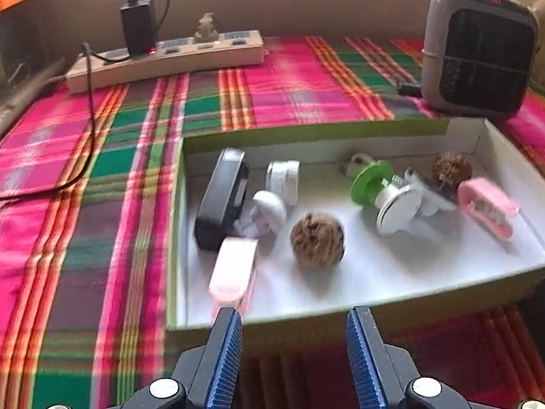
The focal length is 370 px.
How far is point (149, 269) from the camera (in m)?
0.202
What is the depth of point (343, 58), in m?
0.451
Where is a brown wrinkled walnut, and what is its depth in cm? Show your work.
Pixel: (317, 239)
Edge pixels: (317, 211), (317, 267)
Apparent size = 267 - 211 = 56 px
Physical size ~ 2.9 cm
Distance from the camera = focal length * physical size / apparent size = 370 * 2.9 / 56 = 19.2 cm
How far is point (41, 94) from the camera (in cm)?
40.6
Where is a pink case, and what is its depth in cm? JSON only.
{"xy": [483, 201], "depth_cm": 22.0}
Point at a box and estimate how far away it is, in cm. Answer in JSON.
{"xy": [440, 269], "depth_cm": 20.4}
